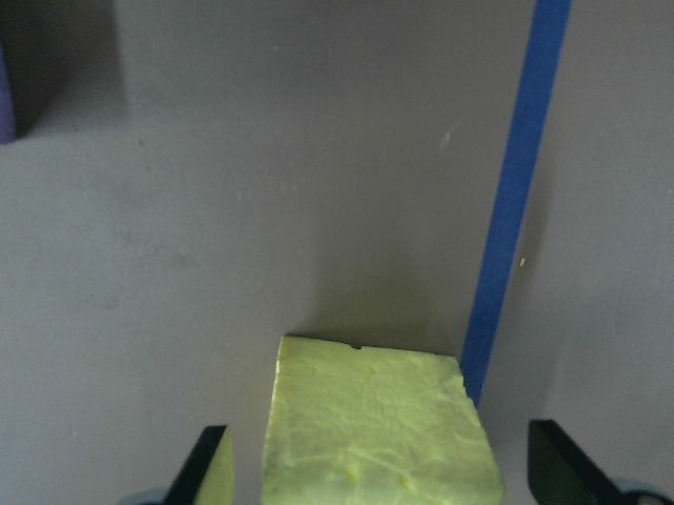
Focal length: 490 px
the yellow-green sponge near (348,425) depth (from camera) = 13 cm.
